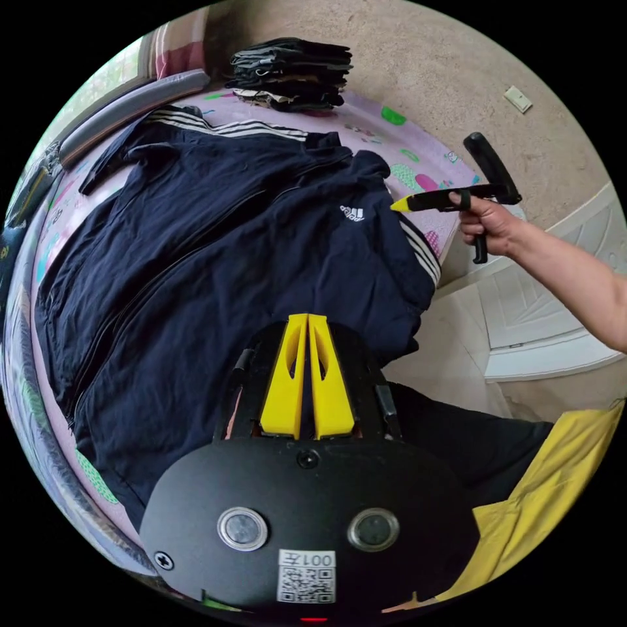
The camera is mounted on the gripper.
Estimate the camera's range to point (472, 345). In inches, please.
52.9 inches
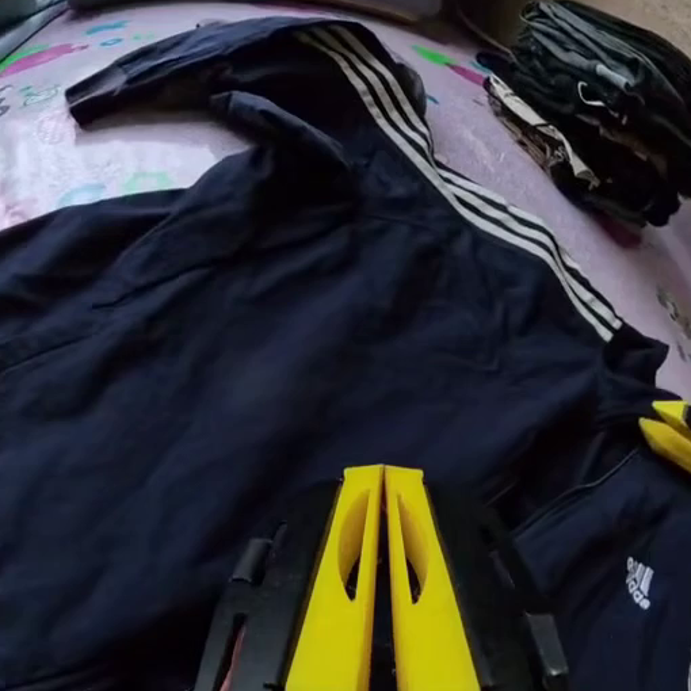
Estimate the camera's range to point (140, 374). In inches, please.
8.0 inches
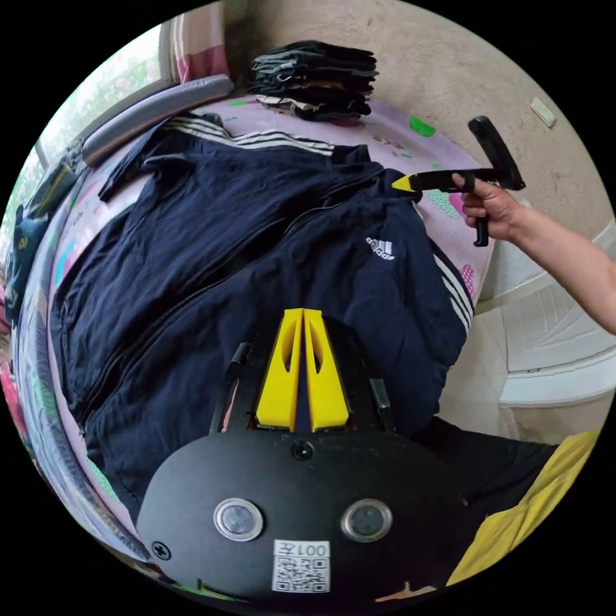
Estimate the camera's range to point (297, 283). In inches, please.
7.8 inches
